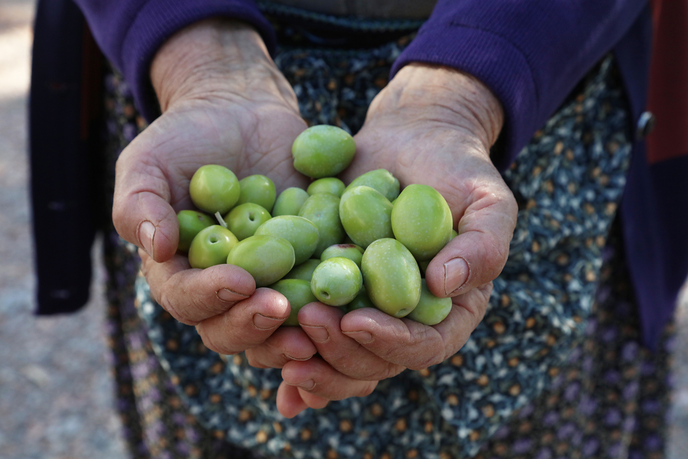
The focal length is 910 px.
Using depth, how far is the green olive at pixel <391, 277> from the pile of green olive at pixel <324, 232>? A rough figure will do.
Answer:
53 mm
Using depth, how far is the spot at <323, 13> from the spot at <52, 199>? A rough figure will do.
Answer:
178 mm
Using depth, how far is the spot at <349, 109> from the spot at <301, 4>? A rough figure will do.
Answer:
56 mm
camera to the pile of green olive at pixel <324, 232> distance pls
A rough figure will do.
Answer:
389 mm
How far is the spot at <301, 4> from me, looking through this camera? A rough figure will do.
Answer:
430 mm
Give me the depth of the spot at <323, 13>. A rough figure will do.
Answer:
430 mm
